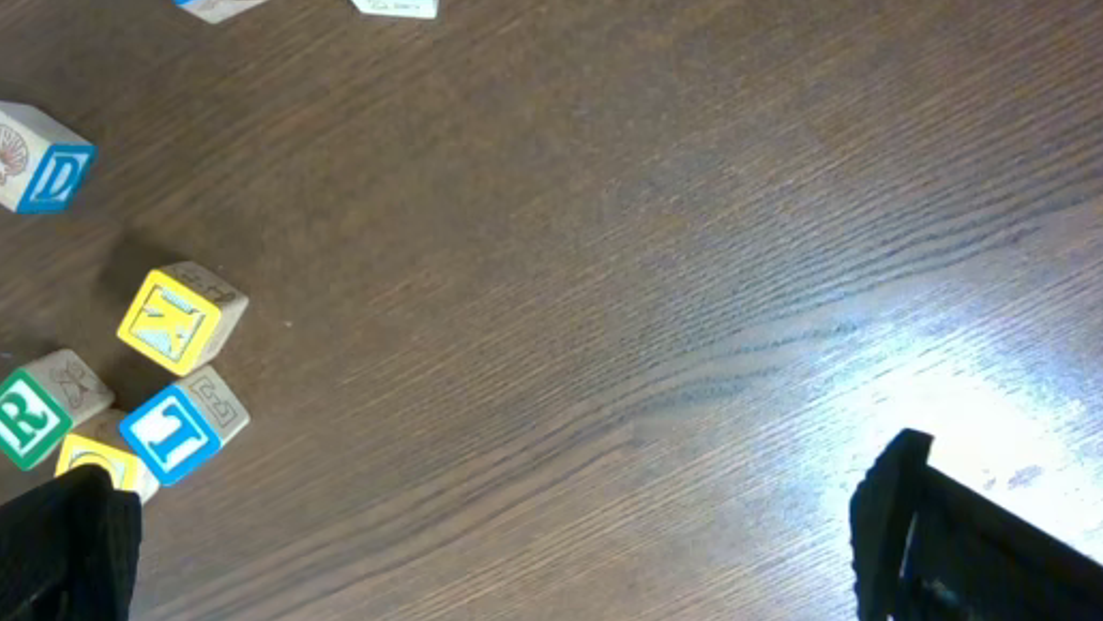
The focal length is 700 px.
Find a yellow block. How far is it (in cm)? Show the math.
Pixel: (170, 322)
Opposite edges: (133, 302), (203, 342)
Size in the image = sqrt((203 - 133)^2 + (342 - 302)^2) = 81 px
Actual size ≈ 3.0 cm
Distance = focal length * actual size / size in the image = 700 * 3.0 / 81 = 25.9 cm
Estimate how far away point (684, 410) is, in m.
0.280
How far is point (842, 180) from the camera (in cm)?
26.7
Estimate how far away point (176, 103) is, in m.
0.277
